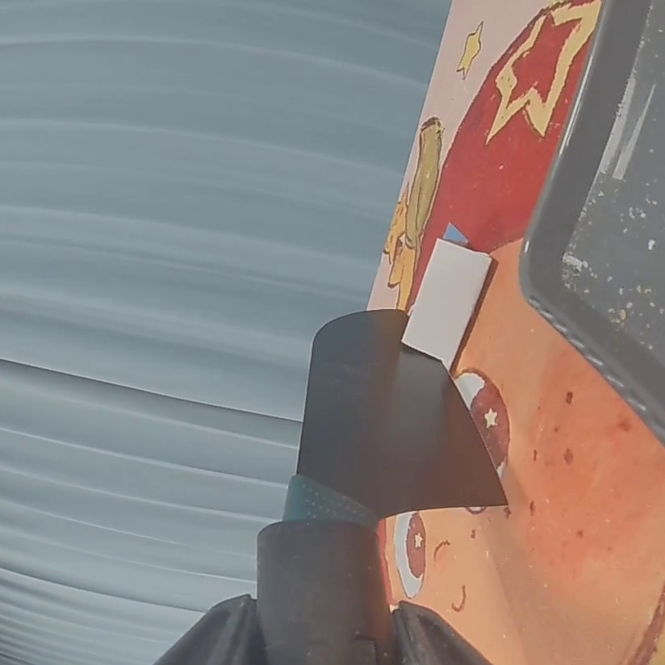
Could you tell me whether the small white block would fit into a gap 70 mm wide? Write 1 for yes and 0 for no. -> 1
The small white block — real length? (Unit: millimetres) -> 53 mm
